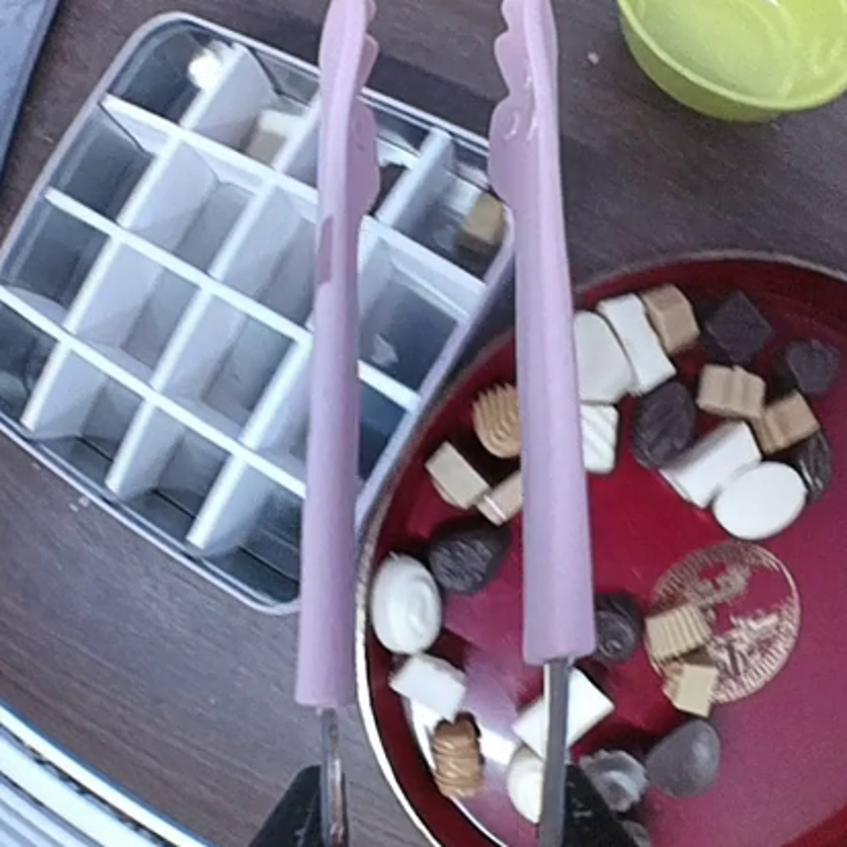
Which half of the photo could you skip when looking for the part of the green bowl @ (x=745, y=27), right or left?
left
If you counted objects on each side of the photo's vertical midline, which side's count, left or right, would leave out the white divided box @ (x=136, y=341)?
right
